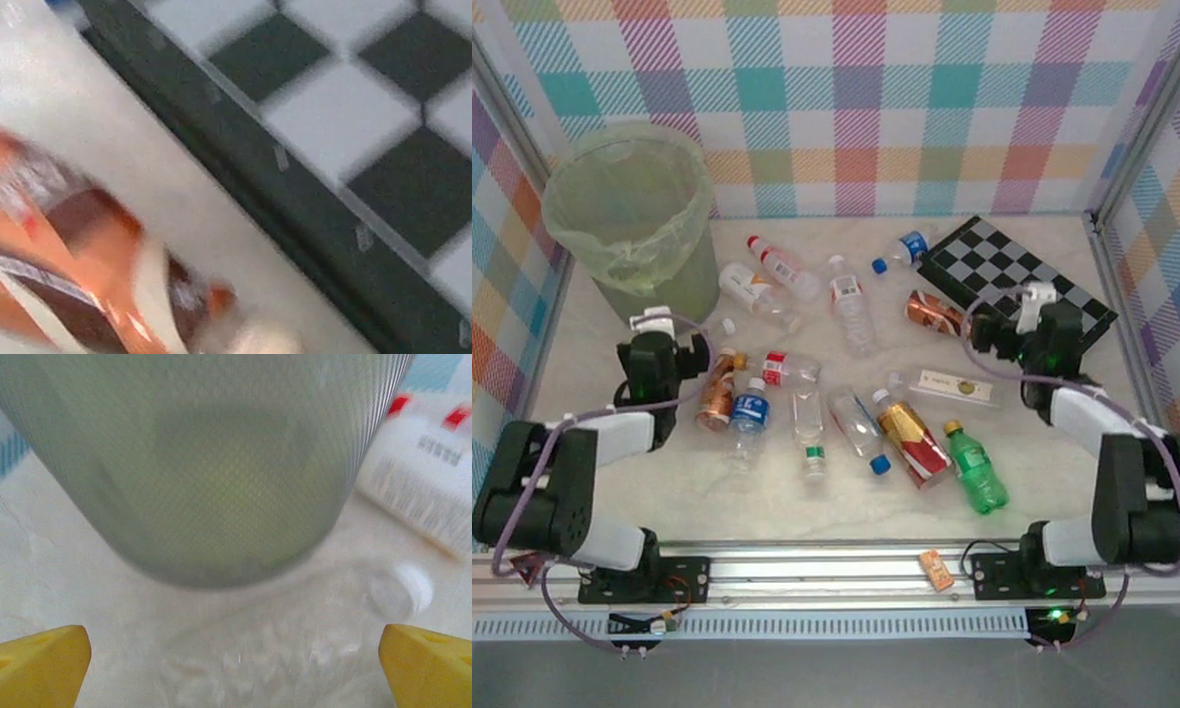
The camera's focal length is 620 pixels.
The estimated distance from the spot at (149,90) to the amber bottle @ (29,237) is 104 millimeters.
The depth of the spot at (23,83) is 301 millimeters.
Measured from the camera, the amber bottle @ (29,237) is 188 millimeters away.
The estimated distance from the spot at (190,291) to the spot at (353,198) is 57 millimeters.
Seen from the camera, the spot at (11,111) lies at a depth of 293 millimeters.
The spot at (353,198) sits 190 millimeters from the camera.
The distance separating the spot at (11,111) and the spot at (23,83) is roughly 17 millimeters.
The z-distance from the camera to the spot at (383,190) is 189 millimeters.
